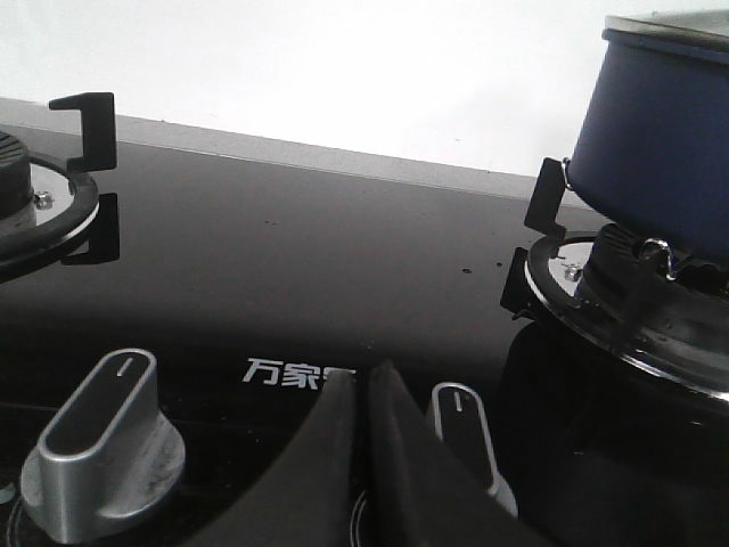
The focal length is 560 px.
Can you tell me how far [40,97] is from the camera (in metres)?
0.519

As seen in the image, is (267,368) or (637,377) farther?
(637,377)

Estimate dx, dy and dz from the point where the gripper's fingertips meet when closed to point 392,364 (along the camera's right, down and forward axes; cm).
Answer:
(1.2, 1.6, 12.7)

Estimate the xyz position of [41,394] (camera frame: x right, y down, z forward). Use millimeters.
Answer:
(-113, 50, 197)

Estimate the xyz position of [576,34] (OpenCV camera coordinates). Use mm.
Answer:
(192, -196, 515)

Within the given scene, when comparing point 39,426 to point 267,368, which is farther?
point 267,368

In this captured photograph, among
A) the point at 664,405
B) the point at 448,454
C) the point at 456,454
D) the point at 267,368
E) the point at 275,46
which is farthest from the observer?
the point at 275,46

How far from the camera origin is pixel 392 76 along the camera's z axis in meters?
0.526

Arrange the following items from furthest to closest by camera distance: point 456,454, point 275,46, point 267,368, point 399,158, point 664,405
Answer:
point 399,158 > point 275,46 > point 664,405 > point 267,368 > point 456,454

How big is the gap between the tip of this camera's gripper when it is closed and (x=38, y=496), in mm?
88

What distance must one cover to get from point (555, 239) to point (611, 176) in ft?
0.338

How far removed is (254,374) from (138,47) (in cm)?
39.7

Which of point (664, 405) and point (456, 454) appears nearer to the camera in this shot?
point (456, 454)

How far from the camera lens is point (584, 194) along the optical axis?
299 mm

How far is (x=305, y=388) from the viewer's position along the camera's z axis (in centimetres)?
22.0

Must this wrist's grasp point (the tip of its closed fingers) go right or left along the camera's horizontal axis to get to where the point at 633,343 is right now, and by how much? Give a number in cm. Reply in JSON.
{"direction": "right", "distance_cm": 12.7}

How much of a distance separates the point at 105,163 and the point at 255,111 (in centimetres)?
20.0

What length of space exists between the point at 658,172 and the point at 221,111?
399mm

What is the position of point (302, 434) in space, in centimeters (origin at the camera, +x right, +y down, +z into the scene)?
(-1.0, 2.8, 8.5)

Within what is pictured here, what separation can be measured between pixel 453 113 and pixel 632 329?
12.74 inches

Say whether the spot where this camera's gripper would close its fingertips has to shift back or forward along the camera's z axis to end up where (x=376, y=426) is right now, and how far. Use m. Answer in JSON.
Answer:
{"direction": "back", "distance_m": 0.023}

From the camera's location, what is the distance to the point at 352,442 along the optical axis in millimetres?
88

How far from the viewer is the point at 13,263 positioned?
27.0 centimetres

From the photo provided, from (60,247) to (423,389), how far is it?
20.1 cm

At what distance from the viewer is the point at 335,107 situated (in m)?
0.537

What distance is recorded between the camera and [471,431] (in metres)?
0.157

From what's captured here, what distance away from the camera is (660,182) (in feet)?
0.831
